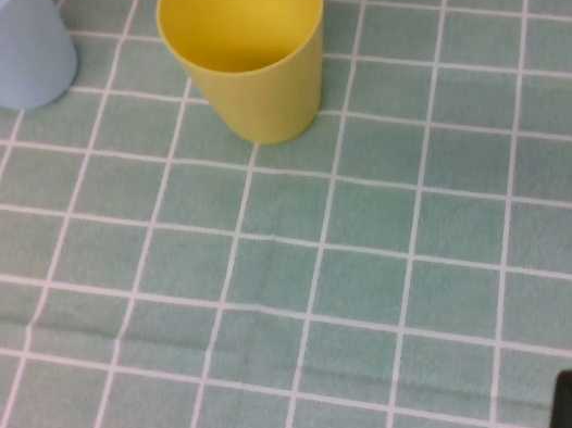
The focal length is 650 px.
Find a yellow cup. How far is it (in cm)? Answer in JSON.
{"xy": [245, 53], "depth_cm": 38.4}
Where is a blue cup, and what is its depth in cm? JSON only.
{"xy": [28, 42], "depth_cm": 34.3}
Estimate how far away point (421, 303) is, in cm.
34.5
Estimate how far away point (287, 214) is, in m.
0.365
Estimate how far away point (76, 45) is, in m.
0.410
